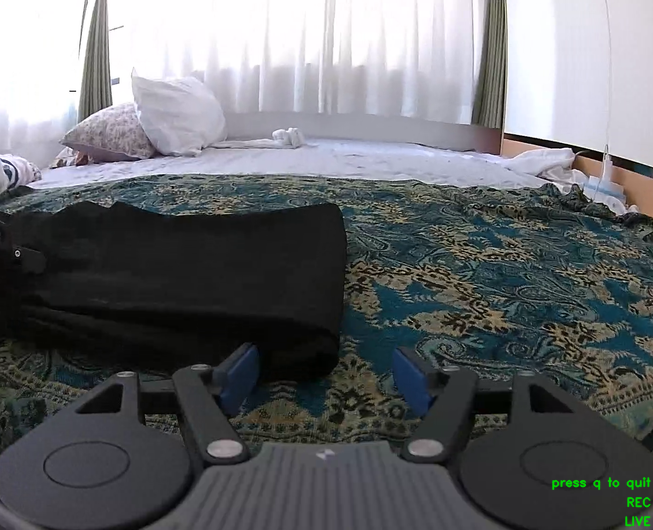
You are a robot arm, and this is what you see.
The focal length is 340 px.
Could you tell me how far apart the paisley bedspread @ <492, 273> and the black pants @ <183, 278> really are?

The distance is about 25.2 centimeters.

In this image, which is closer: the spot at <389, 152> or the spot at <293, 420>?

Should be the spot at <293, 420>.

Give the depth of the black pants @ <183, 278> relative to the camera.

About 20.6 centimeters.

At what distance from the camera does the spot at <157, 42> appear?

143.6 centimeters from the camera.

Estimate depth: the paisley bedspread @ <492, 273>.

The camera is 28.4 centimeters from the paisley bedspread @ <492, 273>.

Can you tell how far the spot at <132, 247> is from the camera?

The spot at <132, 247> sits about 24.8 centimeters away.

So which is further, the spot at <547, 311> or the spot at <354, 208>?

The spot at <354, 208> sits farther back.

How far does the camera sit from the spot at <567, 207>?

It's roughly 53.8 centimeters from the lens.

